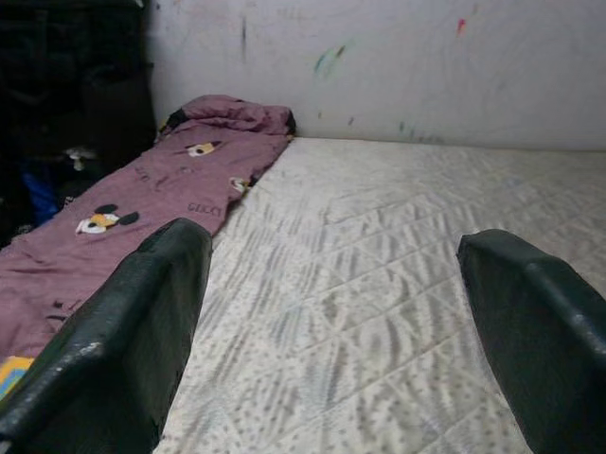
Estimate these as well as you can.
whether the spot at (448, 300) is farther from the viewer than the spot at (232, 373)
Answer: yes
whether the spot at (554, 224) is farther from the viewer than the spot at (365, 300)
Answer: yes
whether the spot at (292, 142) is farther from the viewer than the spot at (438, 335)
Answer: yes
